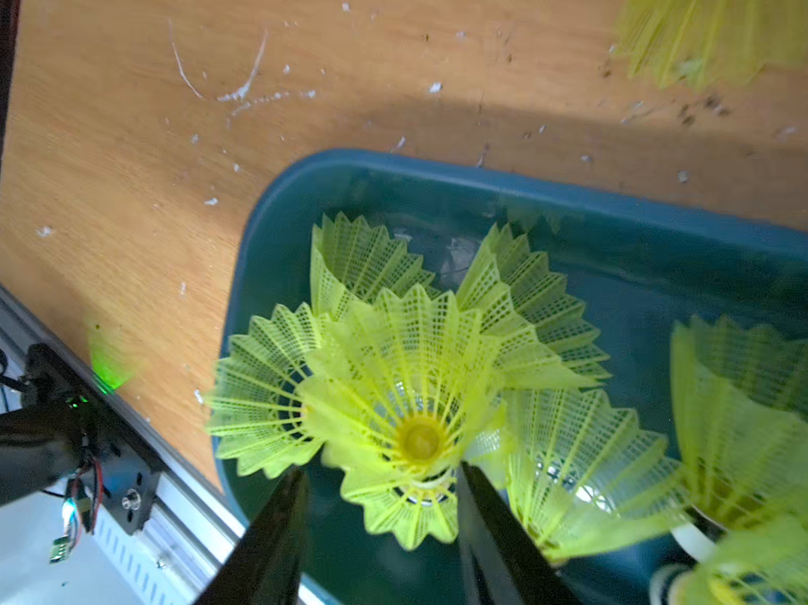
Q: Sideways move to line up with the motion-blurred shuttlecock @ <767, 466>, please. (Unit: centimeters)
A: 11.1cm right
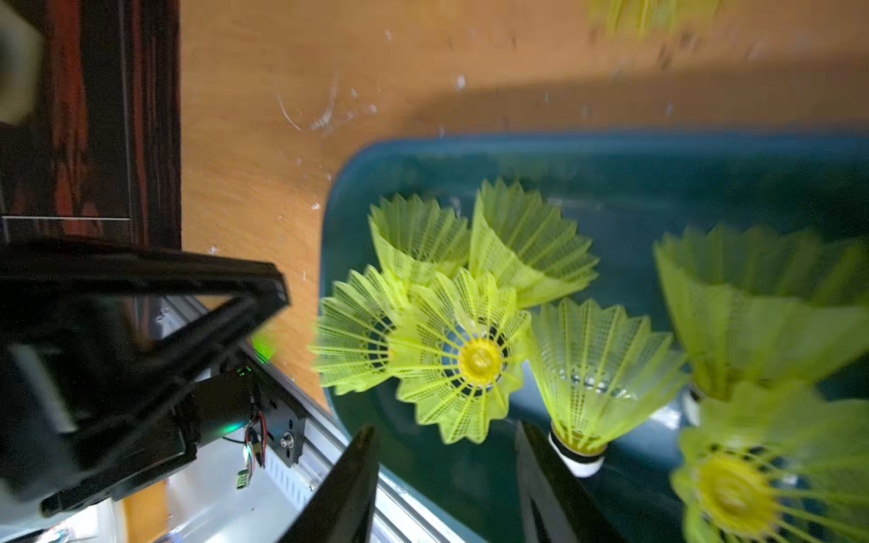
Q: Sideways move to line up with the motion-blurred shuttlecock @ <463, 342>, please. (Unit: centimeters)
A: 1.2cm right
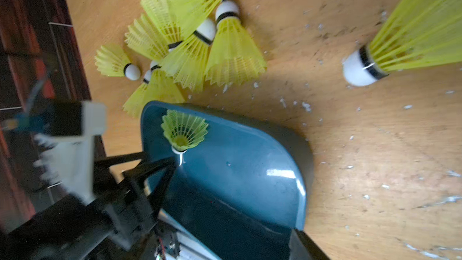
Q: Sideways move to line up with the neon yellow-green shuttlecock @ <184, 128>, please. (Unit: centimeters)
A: 4.6cm left
